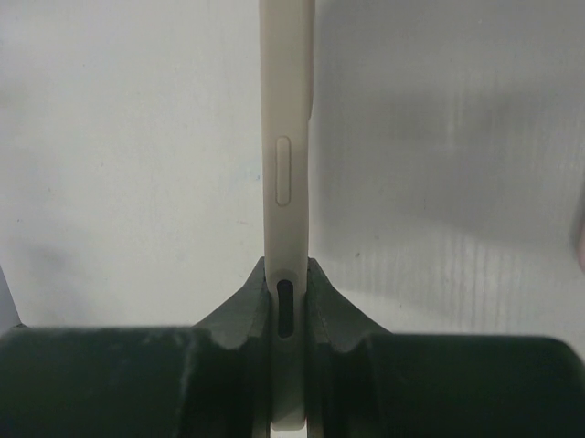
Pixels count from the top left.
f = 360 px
What depth would a depth sensor at the camera report for point (x=372, y=124) in inches? Leave out the unit.
6.8

What depth would a depth sensor at the camera report for point (x=432, y=75) in inches? Leave out the unit.
6.0

What depth would a depth sensor at the camera report for point (x=140, y=46) in inches? Leave out the unit.
9.8

What depth would a depth sensor at the camera report for point (x=119, y=67) in inches? Leave out the unit.
10.6

What depth would a depth sensor at the camera report for point (x=77, y=106) in inches? Leave out the unit.
12.6

